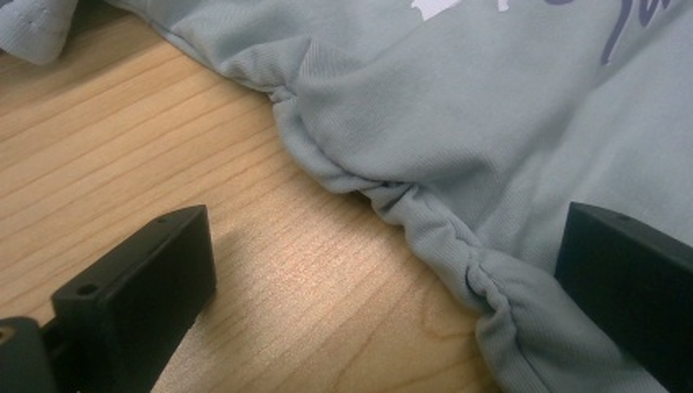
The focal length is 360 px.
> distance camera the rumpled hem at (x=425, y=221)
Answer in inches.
approximately 3 in
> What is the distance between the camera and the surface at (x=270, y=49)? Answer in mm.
approximately 103 mm
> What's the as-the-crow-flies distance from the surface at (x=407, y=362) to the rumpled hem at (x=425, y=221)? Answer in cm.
approximately 4 cm
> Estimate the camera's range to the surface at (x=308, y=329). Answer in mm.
approximately 95 mm
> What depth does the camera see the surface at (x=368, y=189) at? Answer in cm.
approximately 9 cm
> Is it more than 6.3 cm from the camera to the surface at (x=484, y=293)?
yes
